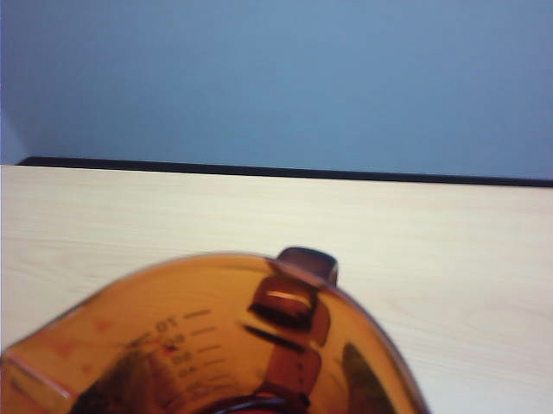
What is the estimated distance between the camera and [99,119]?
0.57 meters

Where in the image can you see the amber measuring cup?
(216, 337)

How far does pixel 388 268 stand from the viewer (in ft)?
1.26

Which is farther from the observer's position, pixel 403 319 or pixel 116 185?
pixel 116 185

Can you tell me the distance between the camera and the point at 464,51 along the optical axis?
1.316ft

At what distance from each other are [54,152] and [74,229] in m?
0.20

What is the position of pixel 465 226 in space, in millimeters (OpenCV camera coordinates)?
(194, 22, 416)

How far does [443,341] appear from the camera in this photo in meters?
0.32

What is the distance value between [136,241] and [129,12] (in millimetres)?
268

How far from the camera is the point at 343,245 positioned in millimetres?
418

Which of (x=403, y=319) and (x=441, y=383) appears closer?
(x=441, y=383)

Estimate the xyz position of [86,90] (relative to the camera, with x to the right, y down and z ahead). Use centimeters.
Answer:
(-26.8, -15.9, 54.4)

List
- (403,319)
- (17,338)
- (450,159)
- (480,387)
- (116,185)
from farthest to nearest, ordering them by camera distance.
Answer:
(116,185), (450,159), (17,338), (403,319), (480,387)

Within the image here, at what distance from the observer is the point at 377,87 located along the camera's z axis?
1.437 ft

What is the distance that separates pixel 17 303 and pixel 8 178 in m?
0.33

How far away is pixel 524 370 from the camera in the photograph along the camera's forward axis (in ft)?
0.95

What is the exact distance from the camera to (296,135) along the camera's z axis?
501 millimetres

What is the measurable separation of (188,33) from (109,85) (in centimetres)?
14.9
